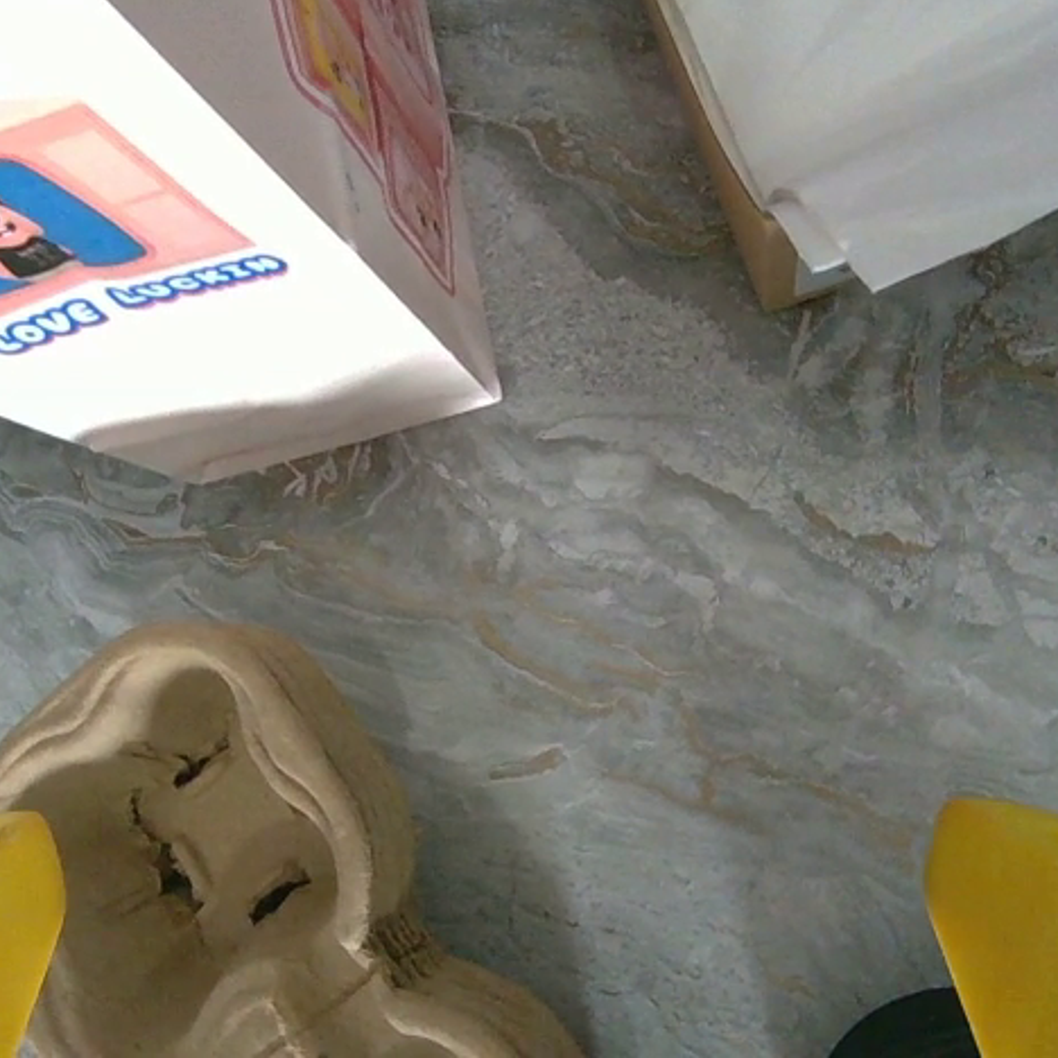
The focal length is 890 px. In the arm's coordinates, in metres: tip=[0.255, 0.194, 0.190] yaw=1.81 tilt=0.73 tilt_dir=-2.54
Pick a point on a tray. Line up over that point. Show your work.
Tray: pixel (186, 857)
Where the gripper would land: (675, 768)
Offset right in the image ≈ -0.139 m
Offset up in the image ≈ -0.024 m
Image right, in the arm's axes = (cos(yaw), sin(yaw)) = (cos(1.81), sin(1.81)) = (-0.237, 0.972)
Image up, in the arm's axes = (-sin(yaw), cos(yaw)) = (-0.972, -0.237)
Move = offset right × image right + offset up × image up = -0.139 × (-0.237, 0.972) + (-0.024) × (-0.972, -0.237) = (0.056, -0.129) m
Goal = tip + move = (0.255, 0.194) + (0.056, -0.129) = (0.311, 0.065) m
Distance to move = √(0.056² + (-0.129)²) = 0.141 m
Lined up already (within 0.02 m)? 0.141 ≥ 0.02, so no
